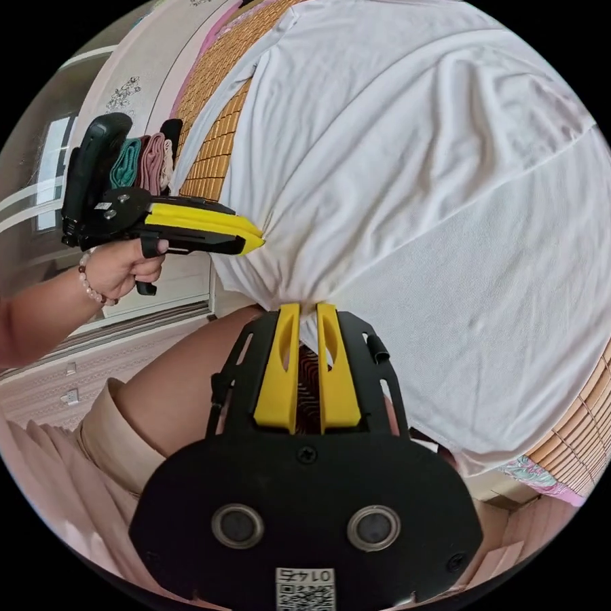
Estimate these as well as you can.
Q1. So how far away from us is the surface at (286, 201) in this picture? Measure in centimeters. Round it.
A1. I'd say 18cm.

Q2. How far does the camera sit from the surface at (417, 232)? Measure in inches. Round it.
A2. 5in, roughly.

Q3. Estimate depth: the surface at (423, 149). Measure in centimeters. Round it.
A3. Maybe 9cm.

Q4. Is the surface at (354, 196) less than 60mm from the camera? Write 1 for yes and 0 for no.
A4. 0

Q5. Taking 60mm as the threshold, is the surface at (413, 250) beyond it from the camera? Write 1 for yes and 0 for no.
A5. 1

